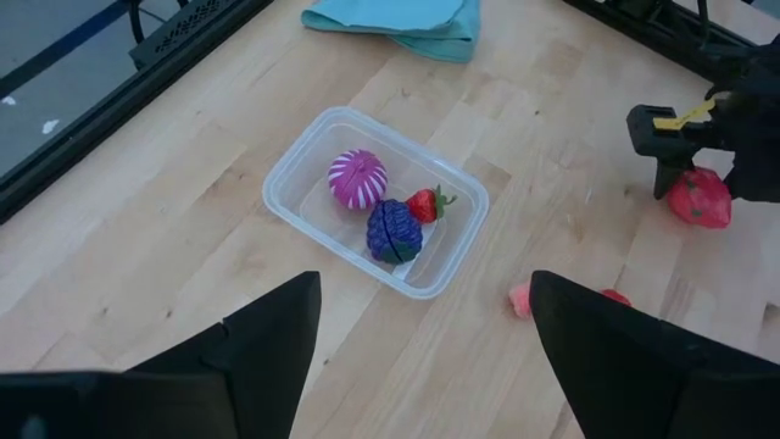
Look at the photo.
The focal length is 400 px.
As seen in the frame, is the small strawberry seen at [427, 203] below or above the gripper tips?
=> above
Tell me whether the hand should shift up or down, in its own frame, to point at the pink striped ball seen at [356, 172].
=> down
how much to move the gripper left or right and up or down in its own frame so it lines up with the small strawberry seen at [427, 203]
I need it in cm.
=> 2.0 cm to the right, then 5.1 cm down
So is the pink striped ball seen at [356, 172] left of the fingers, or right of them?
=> left
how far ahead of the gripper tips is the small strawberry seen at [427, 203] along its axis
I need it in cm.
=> approx. 25.0 cm
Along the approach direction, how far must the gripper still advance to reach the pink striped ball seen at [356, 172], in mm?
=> approx. 248 mm
